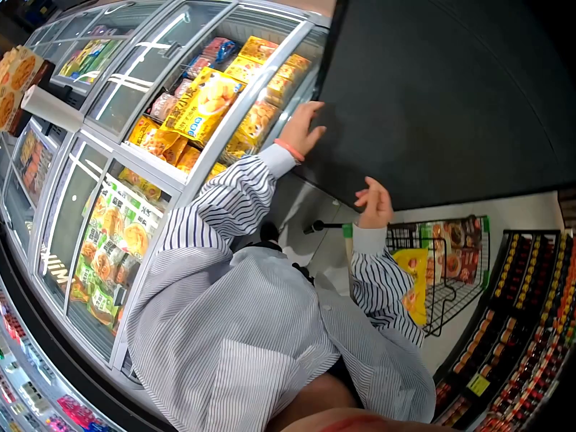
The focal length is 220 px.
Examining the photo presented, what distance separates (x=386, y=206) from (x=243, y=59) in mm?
967

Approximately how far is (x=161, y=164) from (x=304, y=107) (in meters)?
0.43

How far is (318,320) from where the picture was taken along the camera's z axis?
247mm

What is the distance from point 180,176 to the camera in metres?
0.55

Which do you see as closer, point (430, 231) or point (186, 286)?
point (186, 286)

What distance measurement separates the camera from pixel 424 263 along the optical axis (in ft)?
2.06

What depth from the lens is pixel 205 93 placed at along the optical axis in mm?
798

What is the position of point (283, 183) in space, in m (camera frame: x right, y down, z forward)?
(-0.030, -0.214, 1.446)

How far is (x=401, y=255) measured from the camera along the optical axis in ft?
2.19

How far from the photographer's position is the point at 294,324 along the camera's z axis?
22.0cm

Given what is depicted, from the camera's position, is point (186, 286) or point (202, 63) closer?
point (186, 286)

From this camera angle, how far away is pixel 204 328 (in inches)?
6.85

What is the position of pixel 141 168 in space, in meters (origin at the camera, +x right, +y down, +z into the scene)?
(-0.430, -0.142, 0.540)

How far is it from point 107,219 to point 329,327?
923 millimetres

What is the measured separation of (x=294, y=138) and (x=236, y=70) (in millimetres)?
749

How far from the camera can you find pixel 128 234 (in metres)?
0.69

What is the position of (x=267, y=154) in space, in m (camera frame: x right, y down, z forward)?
(-0.037, -0.114, 0.400)

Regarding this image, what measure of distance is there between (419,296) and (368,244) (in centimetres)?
45.8

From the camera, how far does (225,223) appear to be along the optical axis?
1.317 feet

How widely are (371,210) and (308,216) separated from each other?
104.3cm
